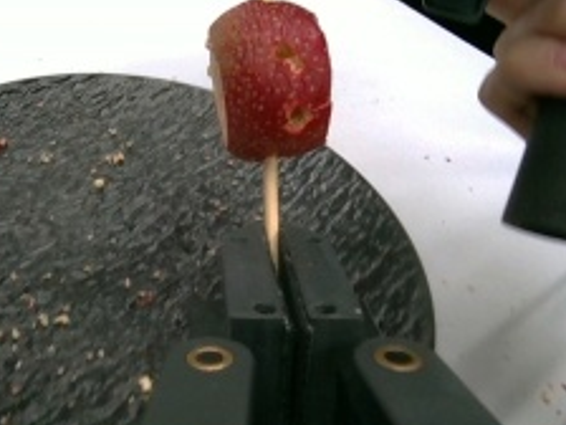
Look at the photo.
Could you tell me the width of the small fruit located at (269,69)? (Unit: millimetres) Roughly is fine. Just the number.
21
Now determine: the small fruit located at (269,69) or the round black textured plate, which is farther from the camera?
round black textured plate
